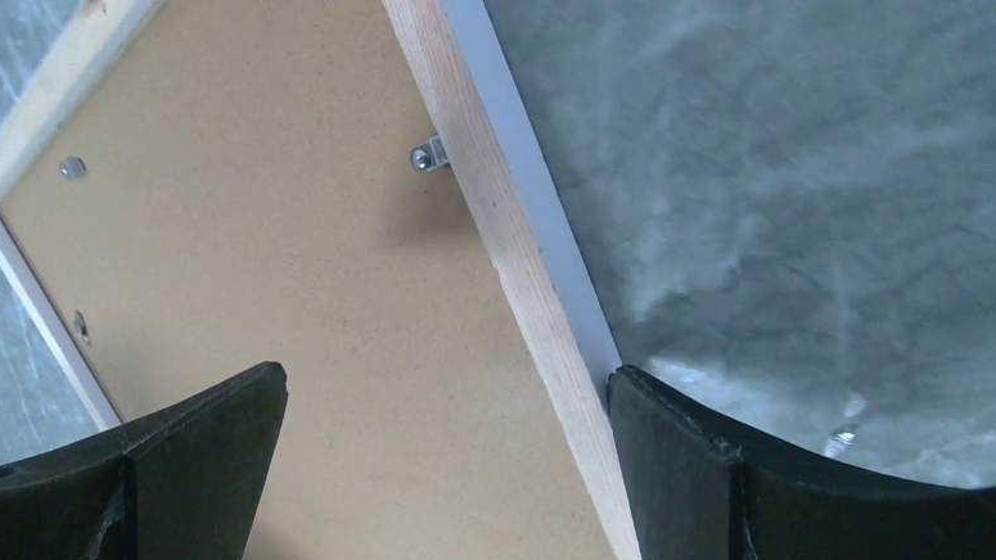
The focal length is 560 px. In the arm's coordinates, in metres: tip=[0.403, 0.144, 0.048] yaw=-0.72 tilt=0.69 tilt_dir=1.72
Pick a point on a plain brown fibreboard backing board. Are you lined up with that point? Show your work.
Plain brown fibreboard backing board: at (251, 240)
Spot straight below the gripper: (502, 330)
Offset right in the picture ≈ -0.113 m
Offset up in the picture ≈ 0.010 m
Picture right, in the arm's axes = (cos(yaw), sin(yaw)) = (cos(-0.72), sin(-0.72)) = (0.752, -0.659)
Picture up, in the arm's axes = (-sin(yaw), cos(yaw)) = (0.659, 0.752)
Move = offset right × picture right + offset up × picture up = -0.113 × (0.752, -0.659) + 0.010 × (0.659, 0.752) = (-0.078, 0.082) m
New position = tip + move = (0.403, 0.144) + (-0.078, 0.082) = (0.325, 0.226) m
Distance to move = √((-0.078)² + 0.082²) = 0.113 m
Lined up (within 0.02 m)? 0.113 ≥ 0.02, so no
